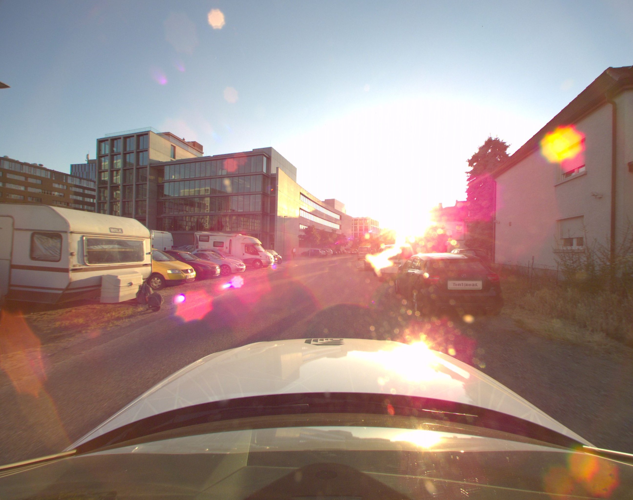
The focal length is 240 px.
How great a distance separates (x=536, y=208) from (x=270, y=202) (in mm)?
38387

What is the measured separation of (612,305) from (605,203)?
440 centimetres

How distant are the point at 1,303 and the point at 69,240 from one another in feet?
4.82

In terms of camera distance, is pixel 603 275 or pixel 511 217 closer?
pixel 603 275

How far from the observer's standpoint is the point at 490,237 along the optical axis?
17.5 m

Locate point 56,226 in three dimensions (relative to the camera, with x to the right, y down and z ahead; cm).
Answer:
(-543, -44, 487)

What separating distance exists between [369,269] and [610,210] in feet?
40.6

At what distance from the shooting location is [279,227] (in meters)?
41.2

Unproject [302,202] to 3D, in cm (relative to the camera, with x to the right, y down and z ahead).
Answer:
(-412, -1033, 5395)

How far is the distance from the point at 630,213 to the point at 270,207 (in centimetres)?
4144

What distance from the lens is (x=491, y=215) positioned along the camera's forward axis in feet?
57.8

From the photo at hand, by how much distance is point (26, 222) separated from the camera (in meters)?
4.99

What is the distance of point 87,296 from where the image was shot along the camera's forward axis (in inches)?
211

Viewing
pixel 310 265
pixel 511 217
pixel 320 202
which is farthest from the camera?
pixel 320 202

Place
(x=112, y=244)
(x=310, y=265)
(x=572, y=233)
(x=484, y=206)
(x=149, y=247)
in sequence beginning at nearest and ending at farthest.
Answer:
(x=112, y=244)
(x=149, y=247)
(x=572, y=233)
(x=484, y=206)
(x=310, y=265)

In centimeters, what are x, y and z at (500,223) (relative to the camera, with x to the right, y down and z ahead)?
(1080, -145, 1424)

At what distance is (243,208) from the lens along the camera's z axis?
1677 inches

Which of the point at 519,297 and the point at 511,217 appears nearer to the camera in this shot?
the point at 519,297

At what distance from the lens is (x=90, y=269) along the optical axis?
521 cm

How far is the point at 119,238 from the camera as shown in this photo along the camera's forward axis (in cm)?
587

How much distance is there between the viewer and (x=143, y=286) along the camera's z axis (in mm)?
5836

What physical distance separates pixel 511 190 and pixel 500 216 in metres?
1.78

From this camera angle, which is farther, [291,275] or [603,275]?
[291,275]
